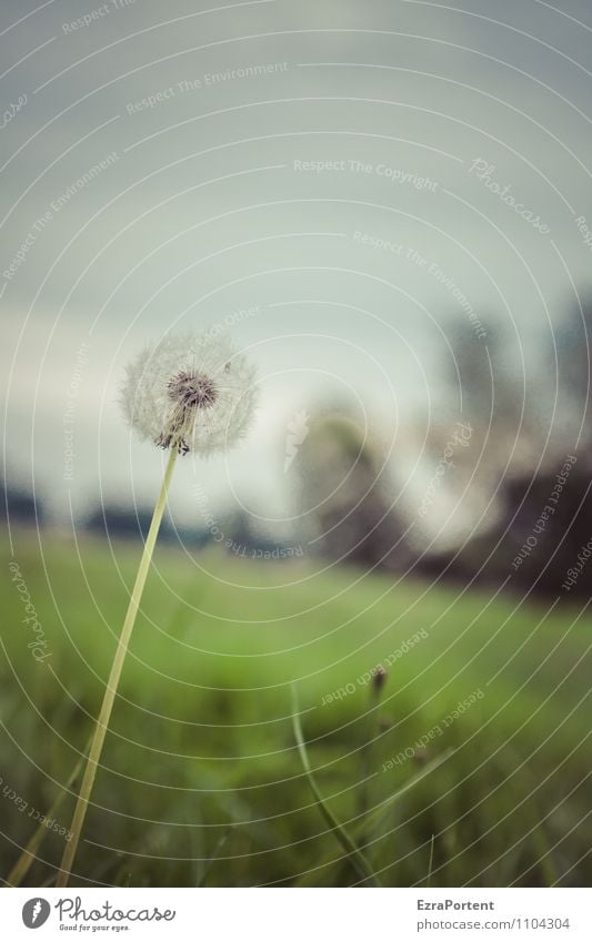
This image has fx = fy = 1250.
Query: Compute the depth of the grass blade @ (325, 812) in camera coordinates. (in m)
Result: Around 0.431 m.
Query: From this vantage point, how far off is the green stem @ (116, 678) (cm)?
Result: About 43.8 cm from the camera.
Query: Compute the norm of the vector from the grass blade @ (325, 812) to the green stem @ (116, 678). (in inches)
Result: About 3.4 in apart.
